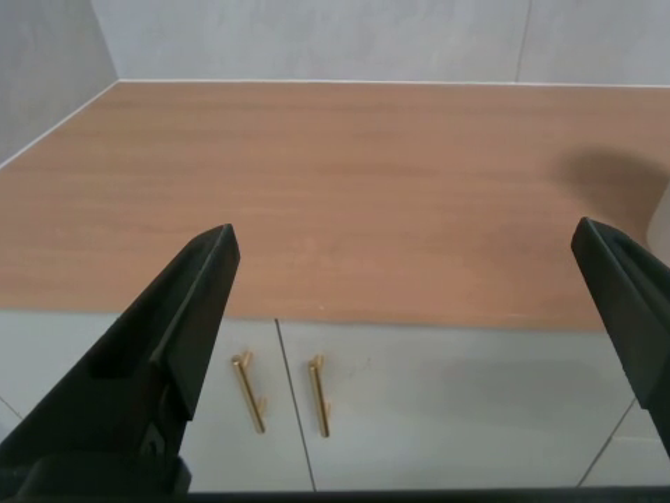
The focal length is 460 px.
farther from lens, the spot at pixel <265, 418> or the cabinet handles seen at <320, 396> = spot at pixel <265, 418>
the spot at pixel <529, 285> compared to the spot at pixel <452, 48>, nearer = spot at pixel <529, 285>
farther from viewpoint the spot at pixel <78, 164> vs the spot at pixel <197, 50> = spot at pixel <197, 50>
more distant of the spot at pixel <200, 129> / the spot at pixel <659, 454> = spot at pixel <200, 129>
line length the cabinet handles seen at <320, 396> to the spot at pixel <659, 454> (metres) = 0.488
